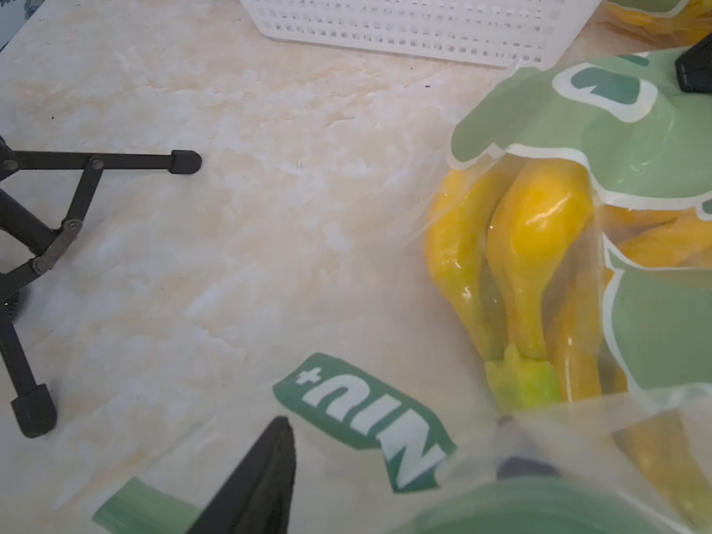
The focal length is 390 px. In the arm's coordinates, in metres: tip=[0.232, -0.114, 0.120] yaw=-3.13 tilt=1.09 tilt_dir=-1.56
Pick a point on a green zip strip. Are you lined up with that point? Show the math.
Green zip strip: pixel (538, 508)
Going straight down, the gripper lands at: (394, 479)
Error right in the image ≈ 0.025 m
Error up in the image ≈ -0.013 m
Image right, in the arm's axes = (cos(yaw), sin(yaw)) = (cos(-3.13), sin(-3.13)) = (-1.000, -0.012)
Image up, in the arm's axes = (-sin(yaw), cos(yaw)) = (0.012, -1.000)
Move = error right × image right + error up × image up = 0.025 × (-1.000, -0.012) + (-0.013) × (0.012, -1.000) = (-0.025, 0.013) m
New position = tip + move = (0.232, -0.114) + (-0.025, 0.013) = (0.207, -0.101) m
Length of the move = √((-0.025)² + 0.013²) = 0.028 m
Lined up (within 0.02 m)? 0.028 ≥ 0.02, so no
